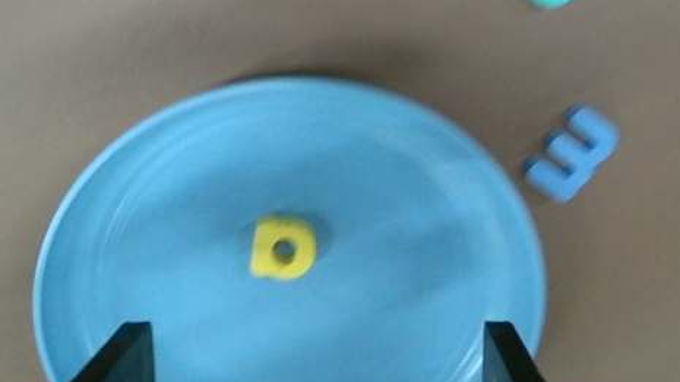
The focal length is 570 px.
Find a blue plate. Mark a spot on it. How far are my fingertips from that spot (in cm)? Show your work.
Where the fingertips would meet: at (320, 335), depth: about 16.4 cm
Blue plate: at (163, 201), depth: about 22.3 cm
Forward = object depth - fingertip depth = 22.3 - 16.4 = 5.9 cm
Right of the fingertips: about -6.6 cm
Down from the fingertips: about -3.0 cm
Straight-line distance = sqrt(forward^2 + right^2 + down^2) = sqrt(5.9^2 + (-6.6)^2 + (-3.0)^2) = 9.3 cm
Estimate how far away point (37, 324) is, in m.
0.21
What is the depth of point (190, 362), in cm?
24.3
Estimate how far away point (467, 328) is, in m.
0.25
